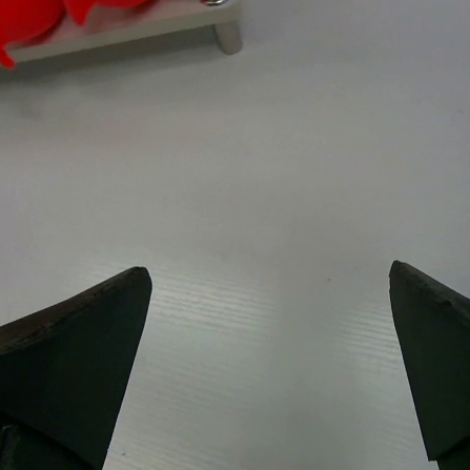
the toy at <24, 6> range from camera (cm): 34.4
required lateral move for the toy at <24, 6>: left
